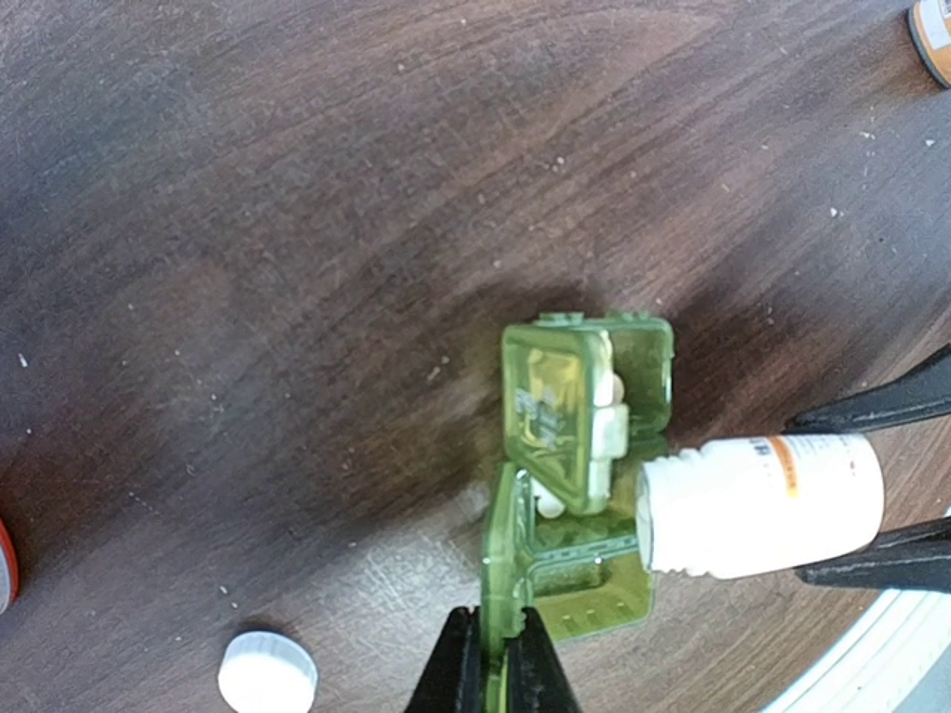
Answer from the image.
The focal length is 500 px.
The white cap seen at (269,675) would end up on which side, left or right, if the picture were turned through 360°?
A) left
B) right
A
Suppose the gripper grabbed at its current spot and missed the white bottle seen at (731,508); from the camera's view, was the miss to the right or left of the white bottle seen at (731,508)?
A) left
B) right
A
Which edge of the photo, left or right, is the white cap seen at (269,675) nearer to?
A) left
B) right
A
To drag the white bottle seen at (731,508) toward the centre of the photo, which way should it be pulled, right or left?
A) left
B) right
A
